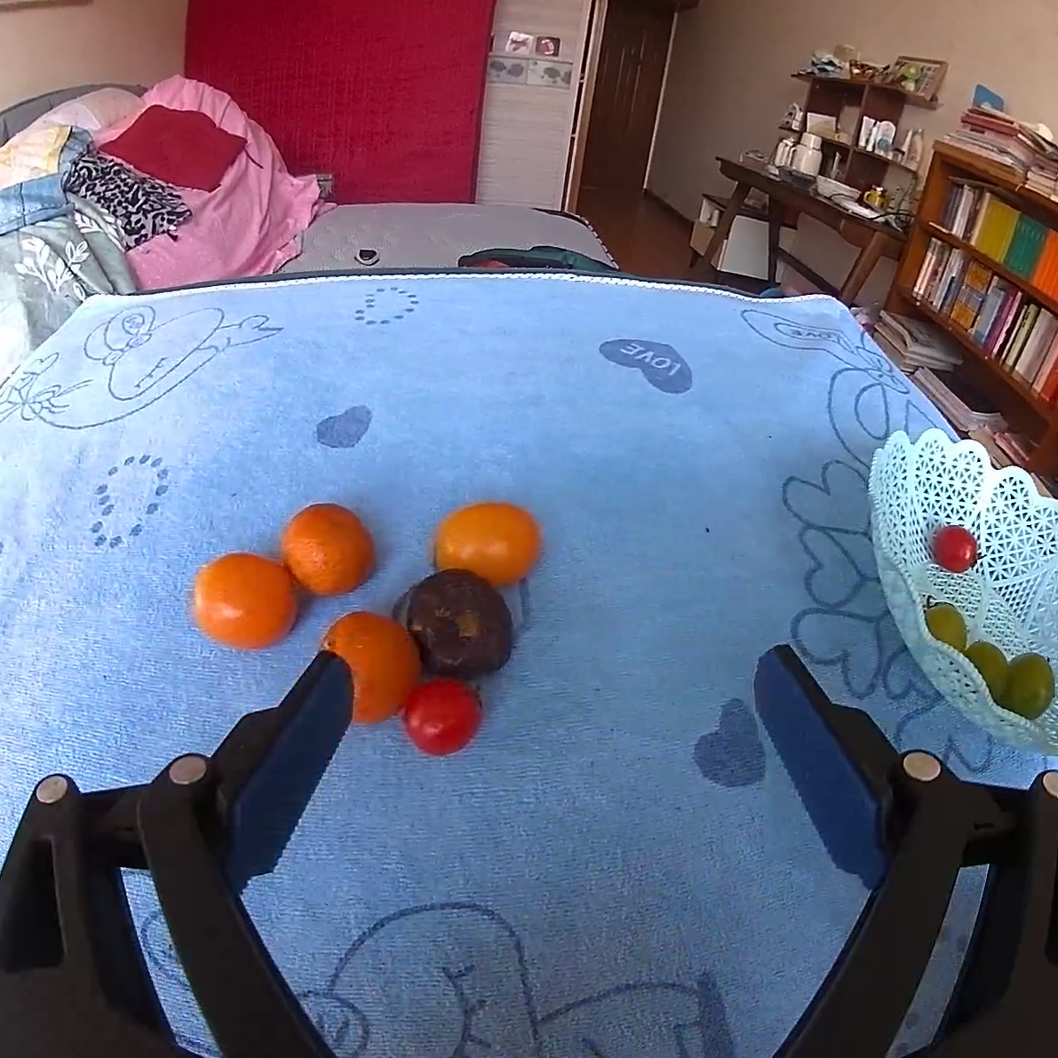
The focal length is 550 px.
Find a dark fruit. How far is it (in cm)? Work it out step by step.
Pixel: (458, 624)
Edges: (432, 574), (484, 674)
Apparent size = √((484 − 432)² + (674 − 574)²) = 113 px
True size ≈ 4.1 cm
Distance from the camera = focal length × true size ÷ apparent size = 550 × 4.1 ÷ 113 = 20.0 cm
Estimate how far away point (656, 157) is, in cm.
443.0
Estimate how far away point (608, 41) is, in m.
3.724
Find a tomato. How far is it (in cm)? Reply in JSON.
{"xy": [441, 716], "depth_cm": 16.5}
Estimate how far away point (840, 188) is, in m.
1.560
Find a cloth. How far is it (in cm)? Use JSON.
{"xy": [560, 416], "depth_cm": 31.9}
